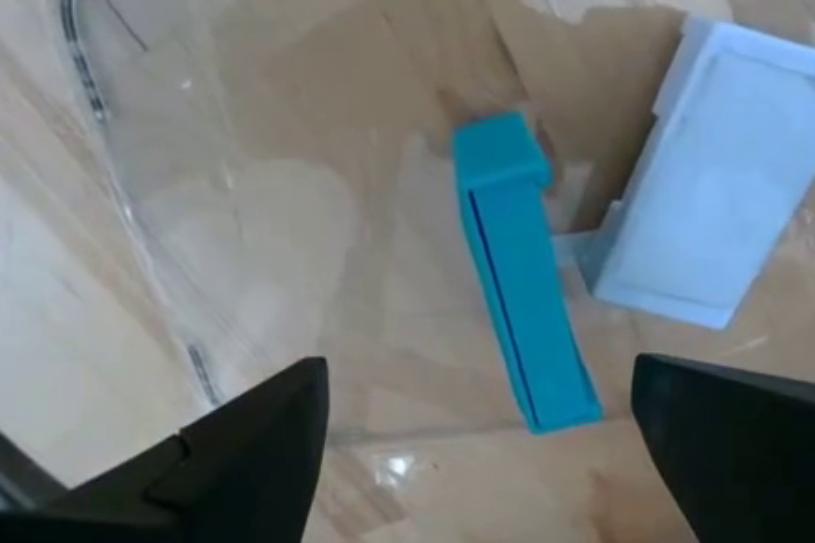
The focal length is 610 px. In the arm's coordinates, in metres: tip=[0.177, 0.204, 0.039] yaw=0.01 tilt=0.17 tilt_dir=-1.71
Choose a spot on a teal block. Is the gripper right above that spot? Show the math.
Teal block: pixel (521, 275)
Going straight down, the gripper lands at: (486, 338)
Offset right in the picture: about 0.006 m
Offset up in the picture: about 0.015 m
Picture right, in the arm's axes = (cos(yaw), sin(yaw)) = (cos(0.01), sin(0.01)) = (1.000, 0.010)
Picture up, in the arm's axes = (-sin(yaw), cos(yaw)) = (-0.010, 1.000)
Move = offset right * picture right + offset up * picture up = 0.006 * (1.000, 0.010) + 0.015 * (-0.010, 1.000) = (0.006, 0.015) m
New position = tip + move = (0.177, 0.204) + (0.006, 0.015) = (0.183, 0.219) m
Distance to move = sqrt(0.006^2 + 0.015^2) = 0.016 m
Lined up (within 0.02 m)? 0.016 < 0.02, so yes
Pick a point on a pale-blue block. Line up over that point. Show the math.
Pale-blue block: pixel (724, 172)
Going straight down, the gripper lands at: (486, 338)
Offset right in the picture: about 0.048 m
Offset up in the picture: about 0.028 m
Picture right, in the arm's axes = (cos(yaw), sin(yaw)) = (cos(0.01), sin(0.01)) = (1.000, 0.010)
Picture up, in the arm's axes = (-sin(yaw), cos(yaw)) = (-0.010, 1.000)
Move = offset right * picture right + offset up * picture up = 0.048 * (1.000, 0.010) + 0.028 * (-0.010, 1.000) = (0.048, 0.028) m
New position = tip + move = (0.177, 0.204) + (0.048, 0.028) = (0.225, 0.232) m
Distance to move = sqrt(0.048^2 + 0.028^2) = 0.056 m
Already lined up (within 0.02 m)? 0.056 >= 0.02, so no
